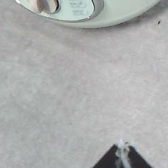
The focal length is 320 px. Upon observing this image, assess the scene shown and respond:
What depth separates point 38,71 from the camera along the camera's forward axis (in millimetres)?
417

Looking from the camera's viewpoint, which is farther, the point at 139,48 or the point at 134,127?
the point at 139,48

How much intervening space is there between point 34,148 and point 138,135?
123 mm

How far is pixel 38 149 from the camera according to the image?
1.235ft

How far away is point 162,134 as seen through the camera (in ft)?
1.130

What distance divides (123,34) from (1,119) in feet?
0.608

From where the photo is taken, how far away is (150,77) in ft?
1.230

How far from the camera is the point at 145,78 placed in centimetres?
37.6

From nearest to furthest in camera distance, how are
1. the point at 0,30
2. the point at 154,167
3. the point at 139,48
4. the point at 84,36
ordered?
the point at 154,167 → the point at 139,48 → the point at 84,36 → the point at 0,30

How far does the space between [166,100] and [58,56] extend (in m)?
0.152

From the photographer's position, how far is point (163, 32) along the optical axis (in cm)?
39.4

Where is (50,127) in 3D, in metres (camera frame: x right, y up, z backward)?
(-0.040, -0.052, -0.383)

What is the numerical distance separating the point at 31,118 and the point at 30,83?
0.154ft

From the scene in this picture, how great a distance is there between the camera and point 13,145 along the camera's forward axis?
0.386 m

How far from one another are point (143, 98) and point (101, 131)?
6.3 cm

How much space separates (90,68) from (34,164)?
13.2cm

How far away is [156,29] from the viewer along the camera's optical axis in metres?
0.397

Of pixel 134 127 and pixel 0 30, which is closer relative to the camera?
pixel 134 127

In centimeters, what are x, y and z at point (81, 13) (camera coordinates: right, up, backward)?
(-0.3, 7.9, -36.2)

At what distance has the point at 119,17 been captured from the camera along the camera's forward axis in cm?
37.8

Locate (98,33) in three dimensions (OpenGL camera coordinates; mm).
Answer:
(19, 67, -418)

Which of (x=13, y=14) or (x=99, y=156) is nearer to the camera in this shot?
(x=99, y=156)

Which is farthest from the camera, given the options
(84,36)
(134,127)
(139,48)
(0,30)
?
(0,30)
